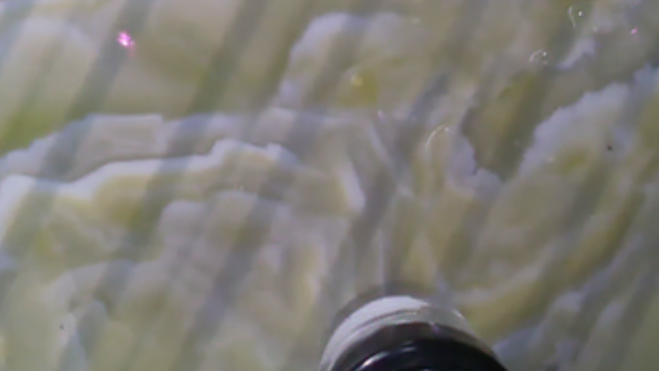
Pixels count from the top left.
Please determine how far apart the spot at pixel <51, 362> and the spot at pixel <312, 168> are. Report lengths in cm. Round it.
13 centimeters
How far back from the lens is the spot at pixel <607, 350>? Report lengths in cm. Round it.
37 centimeters
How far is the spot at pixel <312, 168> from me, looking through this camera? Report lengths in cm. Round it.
37 centimeters
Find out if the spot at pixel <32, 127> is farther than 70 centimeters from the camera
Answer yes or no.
no
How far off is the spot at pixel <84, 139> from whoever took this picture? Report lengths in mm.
367 millimeters
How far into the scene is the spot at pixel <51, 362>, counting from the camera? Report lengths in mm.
368 millimeters
